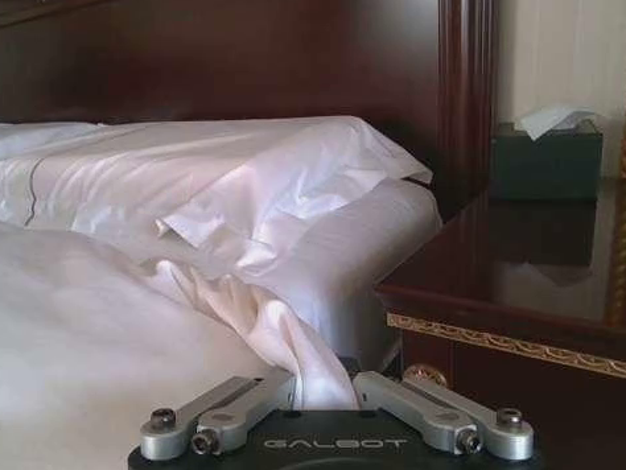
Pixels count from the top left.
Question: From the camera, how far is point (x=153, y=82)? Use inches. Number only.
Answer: 49.5

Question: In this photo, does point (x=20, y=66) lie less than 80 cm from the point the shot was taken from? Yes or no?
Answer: No.

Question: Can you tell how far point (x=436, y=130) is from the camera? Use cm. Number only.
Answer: 91.5

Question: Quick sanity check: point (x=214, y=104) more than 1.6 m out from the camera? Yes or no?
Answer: No.

